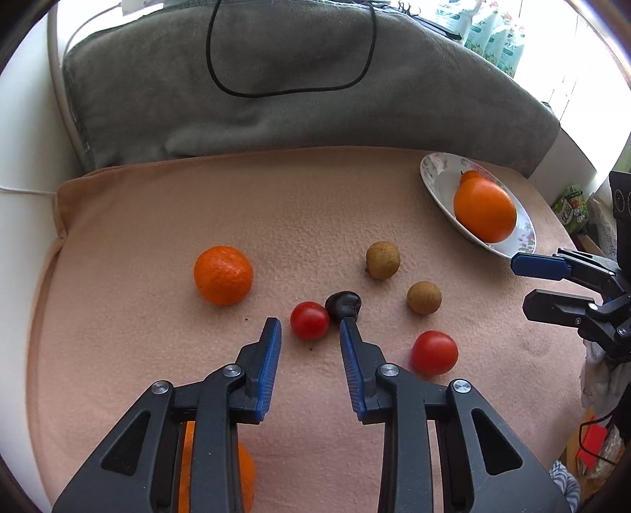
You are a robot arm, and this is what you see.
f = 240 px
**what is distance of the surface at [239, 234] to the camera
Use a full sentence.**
In this image, the depth of the surface at [239, 234] is roughly 196 millimeters.

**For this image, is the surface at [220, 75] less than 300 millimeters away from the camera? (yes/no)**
Yes.

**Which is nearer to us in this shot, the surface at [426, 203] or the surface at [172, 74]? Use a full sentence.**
Of the surface at [426, 203] and the surface at [172, 74], the camera is closer to the surface at [172, 74].

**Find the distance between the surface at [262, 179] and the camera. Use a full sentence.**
The range from the camera to the surface at [262, 179] is 236 millimeters.

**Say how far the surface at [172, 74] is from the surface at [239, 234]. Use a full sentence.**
A string stretched from the surface at [172, 74] to the surface at [239, 234] would measure 182 millimeters.

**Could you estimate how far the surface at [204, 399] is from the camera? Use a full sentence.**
The range from the camera to the surface at [204, 399] is 63 millimeters.

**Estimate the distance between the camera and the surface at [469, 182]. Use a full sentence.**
As far as I can tell, the surface at [469, 182] is 199 millimeters from the camera.

